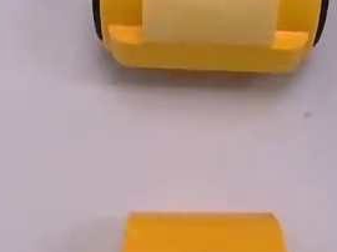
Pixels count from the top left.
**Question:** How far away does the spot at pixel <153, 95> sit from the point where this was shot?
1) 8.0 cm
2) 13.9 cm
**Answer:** 2) 13.9 cm

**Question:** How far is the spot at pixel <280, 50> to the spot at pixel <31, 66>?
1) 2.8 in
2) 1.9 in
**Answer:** 1) 2.8 in

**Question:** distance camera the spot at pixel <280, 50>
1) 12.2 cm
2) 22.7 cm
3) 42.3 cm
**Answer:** 1) 12.2 cm

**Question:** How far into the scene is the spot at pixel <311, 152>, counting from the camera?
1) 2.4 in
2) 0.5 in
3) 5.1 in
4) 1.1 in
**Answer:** 3) 5.1 in

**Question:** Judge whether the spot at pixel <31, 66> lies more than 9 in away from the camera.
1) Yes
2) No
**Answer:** 2) No

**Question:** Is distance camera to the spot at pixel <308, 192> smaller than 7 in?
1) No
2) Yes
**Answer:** 2) Yes

